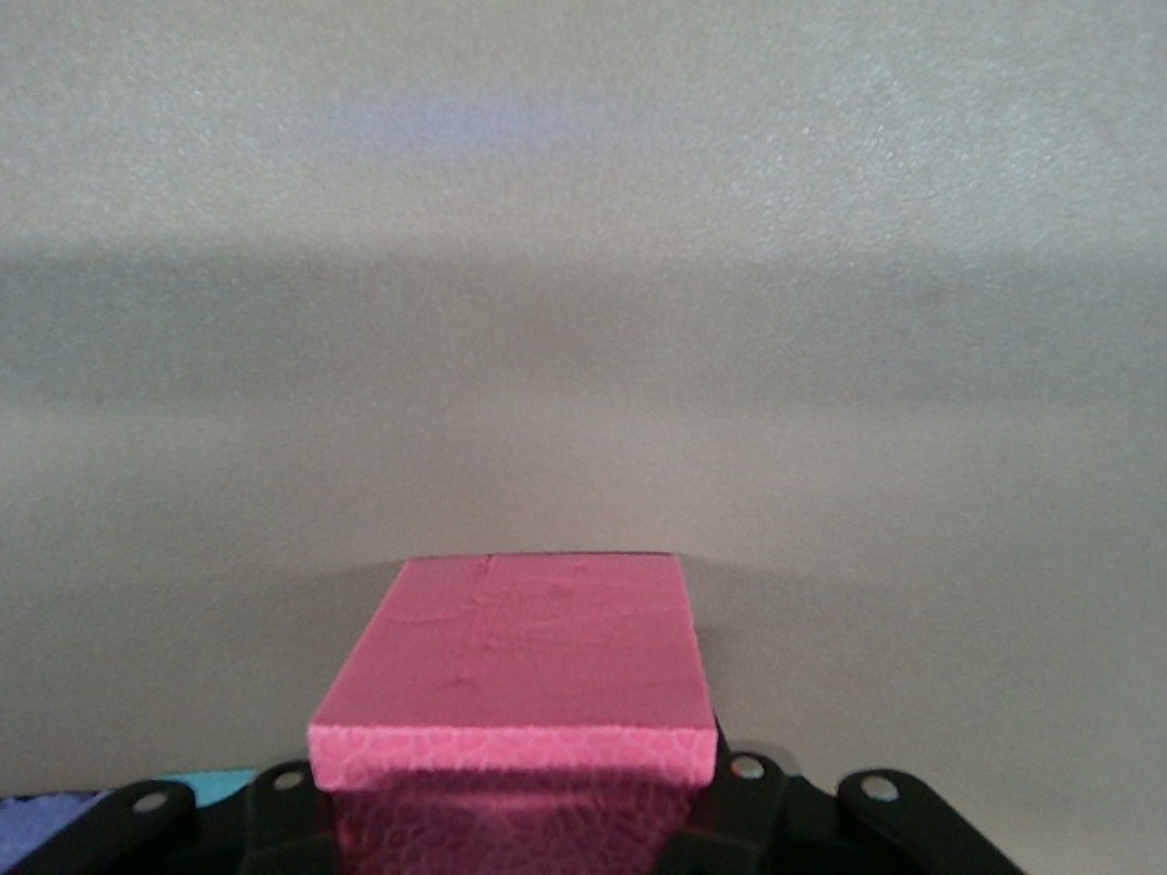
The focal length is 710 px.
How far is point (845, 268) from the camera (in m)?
0.143
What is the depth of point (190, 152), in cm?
13.3
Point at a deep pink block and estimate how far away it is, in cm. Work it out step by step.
Pixel: (513, 724)
Edges: (316, 714), (712, 714)
Size in pixels = 712 − 316 = 396 px
Physical size ≈ 6.0 cm
Depth = focal length × physical size / size in pixels = 710 × 6.0 / 396 = 10.8 cm
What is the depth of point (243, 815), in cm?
10.9
